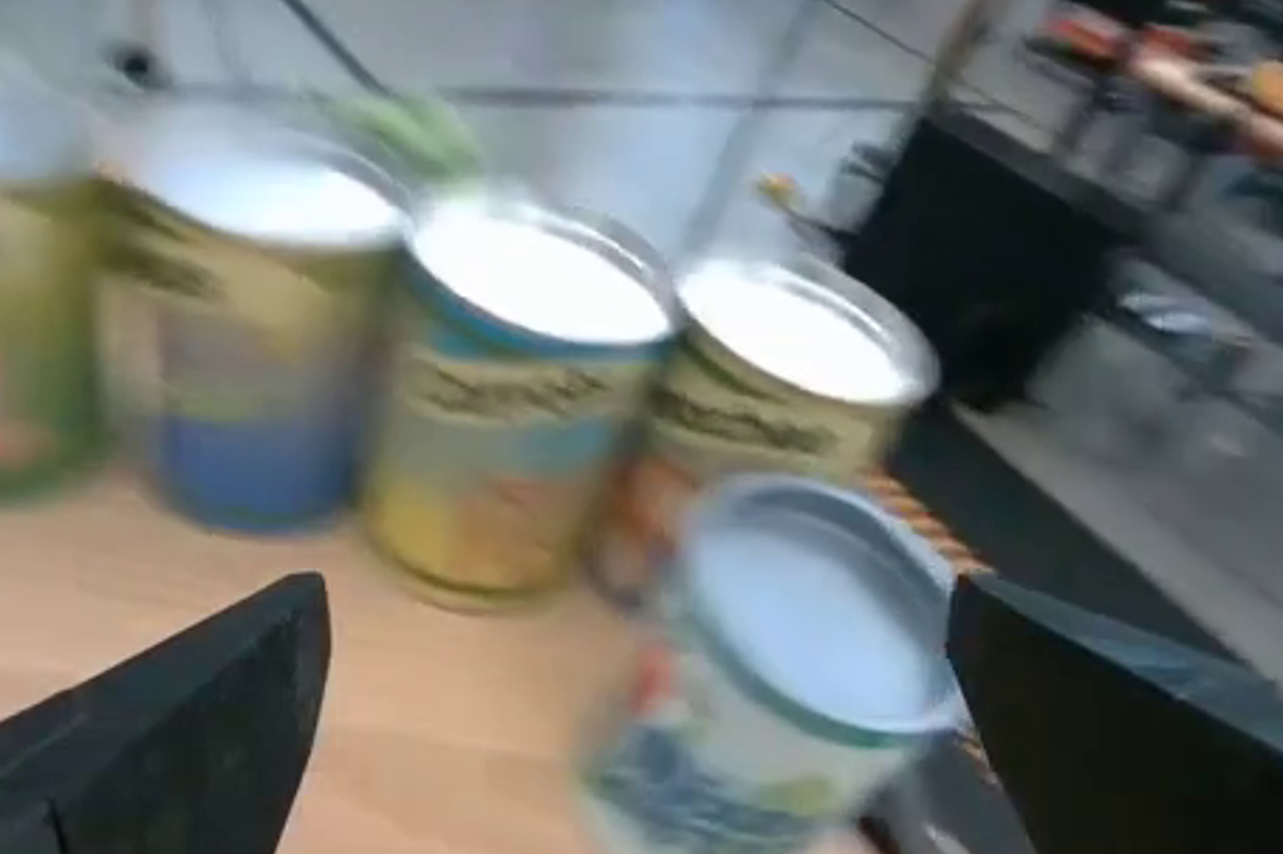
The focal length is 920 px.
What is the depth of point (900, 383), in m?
0.23
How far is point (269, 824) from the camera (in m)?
0.09
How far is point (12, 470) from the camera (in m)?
0.23
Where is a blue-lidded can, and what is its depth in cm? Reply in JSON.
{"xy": [264, 219], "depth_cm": 20.5}
